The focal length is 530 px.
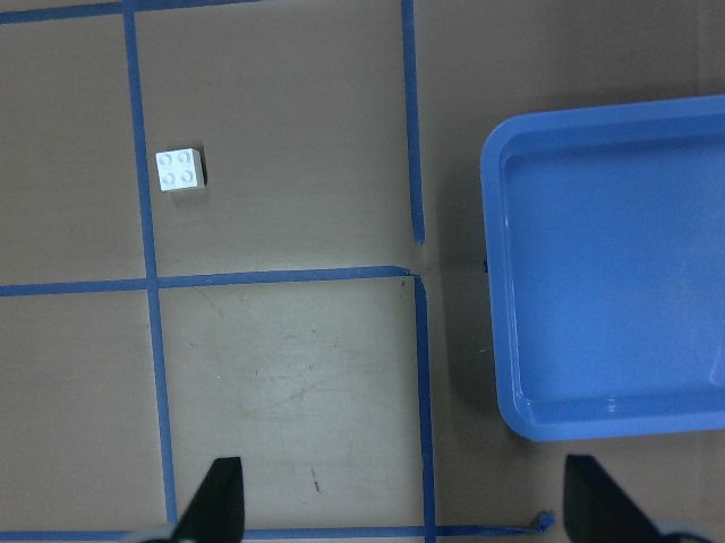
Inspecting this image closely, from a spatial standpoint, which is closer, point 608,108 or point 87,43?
point 608,108

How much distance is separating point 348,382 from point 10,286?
32.4cm

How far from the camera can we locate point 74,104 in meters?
0.465

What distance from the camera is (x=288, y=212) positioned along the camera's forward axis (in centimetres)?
46.3

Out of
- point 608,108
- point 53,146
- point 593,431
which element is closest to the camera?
point 608,108

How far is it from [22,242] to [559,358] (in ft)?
1.622

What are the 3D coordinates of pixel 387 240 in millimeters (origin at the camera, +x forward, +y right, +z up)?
(460, 20, 29)

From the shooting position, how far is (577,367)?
460mm

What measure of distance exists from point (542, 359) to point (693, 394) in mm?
132

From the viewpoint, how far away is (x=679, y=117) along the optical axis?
40.5 centimetres

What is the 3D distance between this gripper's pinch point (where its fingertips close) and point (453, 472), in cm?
34.6

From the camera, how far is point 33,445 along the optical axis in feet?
1.628

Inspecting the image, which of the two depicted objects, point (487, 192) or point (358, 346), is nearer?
point (487, 192)

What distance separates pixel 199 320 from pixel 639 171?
0.403 m

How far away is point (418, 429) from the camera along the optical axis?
474 mm

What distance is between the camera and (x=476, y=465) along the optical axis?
1.557ft

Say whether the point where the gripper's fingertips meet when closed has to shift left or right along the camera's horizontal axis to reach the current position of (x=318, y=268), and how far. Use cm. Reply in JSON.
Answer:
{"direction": "left", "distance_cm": 5.4}

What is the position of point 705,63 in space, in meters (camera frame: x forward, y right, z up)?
(0.432, 0.281, 0.174)

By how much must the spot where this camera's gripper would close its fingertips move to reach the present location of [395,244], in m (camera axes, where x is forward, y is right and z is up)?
(0.300, 0.014, 0.083)

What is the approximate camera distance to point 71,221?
475mm

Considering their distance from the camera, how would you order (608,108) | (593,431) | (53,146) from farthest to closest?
1. (53,146)
2. (593,431)
3. (608,108)

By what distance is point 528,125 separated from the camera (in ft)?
1.357

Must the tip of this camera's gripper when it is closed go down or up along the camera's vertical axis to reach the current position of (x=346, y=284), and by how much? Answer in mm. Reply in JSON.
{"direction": "up", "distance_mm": 48}

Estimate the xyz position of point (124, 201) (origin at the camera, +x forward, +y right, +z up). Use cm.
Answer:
(47.0, -21.6, 6.4)

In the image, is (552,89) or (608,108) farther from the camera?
(552,89)

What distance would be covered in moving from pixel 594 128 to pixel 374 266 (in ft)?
0.687

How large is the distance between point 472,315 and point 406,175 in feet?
0.444
